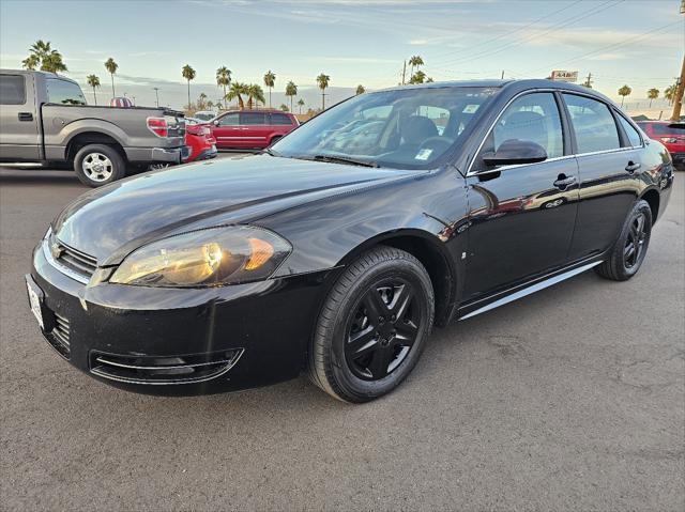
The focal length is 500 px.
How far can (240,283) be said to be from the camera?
1896 mm

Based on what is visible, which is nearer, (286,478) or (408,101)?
(286,478)

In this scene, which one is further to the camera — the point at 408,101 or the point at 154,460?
the point at 408,101

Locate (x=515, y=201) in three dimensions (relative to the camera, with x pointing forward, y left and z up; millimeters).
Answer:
(2871, -991, 313)

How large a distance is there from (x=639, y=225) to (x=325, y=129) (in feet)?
9.65

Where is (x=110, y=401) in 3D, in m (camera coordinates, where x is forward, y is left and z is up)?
(2.39, 1.11, -0.70)

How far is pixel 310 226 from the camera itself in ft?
6.78

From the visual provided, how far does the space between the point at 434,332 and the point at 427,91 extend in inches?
62.9

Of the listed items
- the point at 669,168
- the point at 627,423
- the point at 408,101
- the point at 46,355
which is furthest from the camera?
the point at 669,168

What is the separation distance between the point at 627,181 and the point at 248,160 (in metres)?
2.94

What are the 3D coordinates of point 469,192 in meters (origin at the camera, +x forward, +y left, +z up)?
(2.63, -0.67, 0.33)

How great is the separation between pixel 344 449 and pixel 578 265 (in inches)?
98.7

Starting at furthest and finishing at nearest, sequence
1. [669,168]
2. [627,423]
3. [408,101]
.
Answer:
[669,168]
[408,101]
[627,423]

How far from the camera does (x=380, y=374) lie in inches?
97.6

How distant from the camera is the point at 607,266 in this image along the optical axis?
4297 mm

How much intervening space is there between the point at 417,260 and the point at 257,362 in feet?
3.17

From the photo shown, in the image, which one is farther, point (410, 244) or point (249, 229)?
point (410, 244)

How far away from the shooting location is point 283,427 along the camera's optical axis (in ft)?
7.41

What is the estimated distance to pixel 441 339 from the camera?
320 cm

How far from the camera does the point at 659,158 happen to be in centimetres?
453

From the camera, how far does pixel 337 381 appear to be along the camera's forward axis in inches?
88.2

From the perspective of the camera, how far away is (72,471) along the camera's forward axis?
6.36 ft

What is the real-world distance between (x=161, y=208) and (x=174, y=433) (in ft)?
3.25
